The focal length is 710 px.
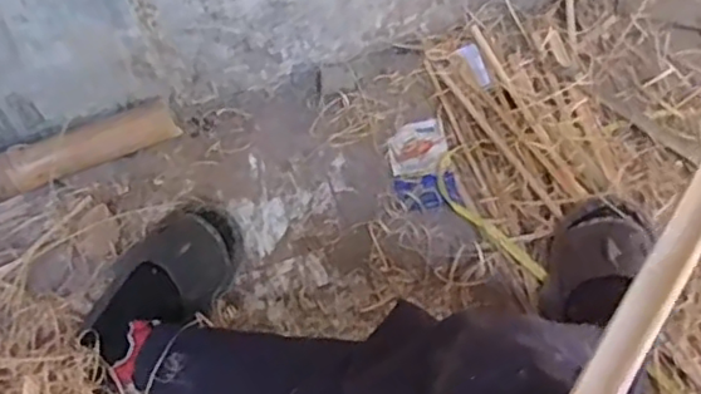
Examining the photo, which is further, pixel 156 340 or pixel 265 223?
pixel 265 223

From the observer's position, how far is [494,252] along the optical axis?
1028 millimetres

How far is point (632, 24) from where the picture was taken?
1236 mm

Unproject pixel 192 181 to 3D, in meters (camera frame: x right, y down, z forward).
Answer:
(-0.246, -0.024, 1.111)

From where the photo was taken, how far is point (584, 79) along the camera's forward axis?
1.16 m

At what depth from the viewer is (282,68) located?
117.3 centimetres

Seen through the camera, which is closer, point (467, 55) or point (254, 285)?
point (254, 285)

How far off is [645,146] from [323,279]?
541 millimetres

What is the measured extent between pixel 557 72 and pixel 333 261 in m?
0.49

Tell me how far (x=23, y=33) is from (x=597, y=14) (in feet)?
3.04

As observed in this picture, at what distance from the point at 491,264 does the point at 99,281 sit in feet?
1.84

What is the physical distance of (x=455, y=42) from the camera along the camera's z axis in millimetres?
1209

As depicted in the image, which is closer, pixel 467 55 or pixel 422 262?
pixel 422 262

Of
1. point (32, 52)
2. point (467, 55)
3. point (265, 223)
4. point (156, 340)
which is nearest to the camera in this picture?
point (156, 340)

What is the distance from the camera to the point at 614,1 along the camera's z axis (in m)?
1.27

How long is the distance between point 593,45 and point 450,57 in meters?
0.25

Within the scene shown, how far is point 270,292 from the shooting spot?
40.11 inches

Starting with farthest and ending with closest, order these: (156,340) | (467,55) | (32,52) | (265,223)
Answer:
(467,55)
(265,223)
(32,52)
(156,340)

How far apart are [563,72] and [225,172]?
57.5 centimetres

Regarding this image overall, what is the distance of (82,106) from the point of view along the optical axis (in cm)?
108.4

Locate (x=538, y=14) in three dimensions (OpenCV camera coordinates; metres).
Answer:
(0.330, -0.321, 1.253)

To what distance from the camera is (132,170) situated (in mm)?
1111

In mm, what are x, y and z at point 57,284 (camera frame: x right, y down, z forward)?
(-412, 123, 1001)
